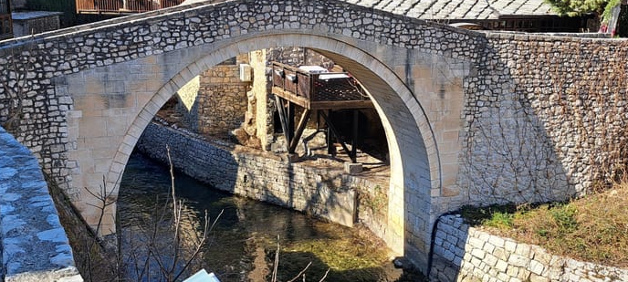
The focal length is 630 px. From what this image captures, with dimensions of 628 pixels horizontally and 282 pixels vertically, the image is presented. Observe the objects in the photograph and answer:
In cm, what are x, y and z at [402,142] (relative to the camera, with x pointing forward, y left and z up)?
(1173, -160, -3)

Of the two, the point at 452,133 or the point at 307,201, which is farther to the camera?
the point at 307,201

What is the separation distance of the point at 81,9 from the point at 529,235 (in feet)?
51.8

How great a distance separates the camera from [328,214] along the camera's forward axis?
13683mm

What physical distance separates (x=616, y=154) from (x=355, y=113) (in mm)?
5088

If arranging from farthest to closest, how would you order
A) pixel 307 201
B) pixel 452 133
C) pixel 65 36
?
1. pixel 307 201
2. pixel 452 133
3. pixel 65 36

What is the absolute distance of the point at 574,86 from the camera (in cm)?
1167

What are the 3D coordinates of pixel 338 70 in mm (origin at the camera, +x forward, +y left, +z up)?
(14526, -542, 1600)

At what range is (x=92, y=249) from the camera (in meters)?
6.95

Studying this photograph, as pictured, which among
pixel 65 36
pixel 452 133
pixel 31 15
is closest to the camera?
pixel 65 36

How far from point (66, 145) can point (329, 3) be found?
173 inches

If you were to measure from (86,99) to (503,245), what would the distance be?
660 centimetres

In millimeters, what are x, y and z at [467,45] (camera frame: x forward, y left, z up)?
(10808, -2556, 1600)

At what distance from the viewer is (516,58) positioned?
36.6 ft

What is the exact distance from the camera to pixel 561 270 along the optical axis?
9.33m

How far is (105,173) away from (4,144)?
12.0ft

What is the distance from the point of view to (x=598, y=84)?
1186 centimetres

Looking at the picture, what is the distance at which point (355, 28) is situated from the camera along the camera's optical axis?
990 cm

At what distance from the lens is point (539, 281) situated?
954 cm

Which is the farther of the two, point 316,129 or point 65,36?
point 316,129

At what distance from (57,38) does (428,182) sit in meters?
6.53

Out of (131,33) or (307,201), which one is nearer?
(131,33)

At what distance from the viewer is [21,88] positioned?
807 centimetres
